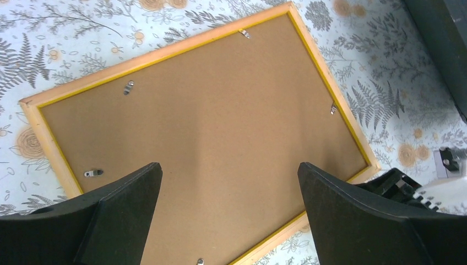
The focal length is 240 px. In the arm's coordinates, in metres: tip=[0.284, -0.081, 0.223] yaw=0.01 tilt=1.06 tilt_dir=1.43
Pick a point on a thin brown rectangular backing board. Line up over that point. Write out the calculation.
Thin brown rectangular backing board: at (222, 115)
Going straight down, the gripper lands at: (196, 171)
Gap right in the image ~ 0.038 m
Gap up in the image ~ 0.087 m
Image right, in the arm's axes = (cos(yaw), sin(yaw)) = (cos(0.01), sin(0.01)) = (1.000, 0.010)
Image up, in the arm's axes = (-sin(yaw), cos(yaw)) = (-0.010, 1.000)
Move = gap right * image right + gap up * image up = 0.038 * (1.000, 0.010) + 0.087 * (-0.010, 1.000) = (0.037, 0.087) m
Target = tip + move = (0.284, -0.081) + (0.037, 0.087) = (0.321, 0.006) m
Distance to move = sqrt(0.037**2 + 0.087**2) = 0.095 m
Lined up before moving (within 0.02 m)? 0.095 >= 0.02, so no
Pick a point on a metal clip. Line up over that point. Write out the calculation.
Metal clip: at (129, 86)
Going straight down, the gripper lands at: (196, 171)
Gap right in the image ~ -0.101 m
Gap up in the image ~ 0.121 m
Image right, in the arm's axes = (cos(yaw), sin(yaw)) = (cos(0.01), sin(0.01)) = (1.000, 0.010)
Image up, in the arm's axes = (-sin(yaw), cos(yaw)) = (-0.010, 1.000)
Move = gap right * image right + gap up * image up = -0.101 * (1.000, 0.010) + 0.121 * (-0.010, 1.000) = (-0.102, 0.120) m
Target = tip + move = (0.284, -0.081) + (-0.102, 0.120) = (0.182, 0.039) m
Distance to move = sqrt((-0.102)**2 + 0.120**2) = 0.157 m
Lined up before moving (within 0.02 m)? 0.157 >= 0.02, so no
